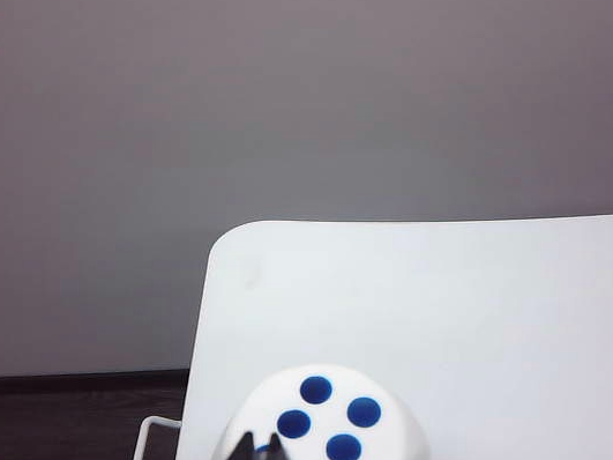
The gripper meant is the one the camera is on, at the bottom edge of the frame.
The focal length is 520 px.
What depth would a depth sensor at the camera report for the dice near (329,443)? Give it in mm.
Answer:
That's 222 mm.
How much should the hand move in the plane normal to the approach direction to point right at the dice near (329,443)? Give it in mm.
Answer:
It's 17 mm right and 103 mm down.
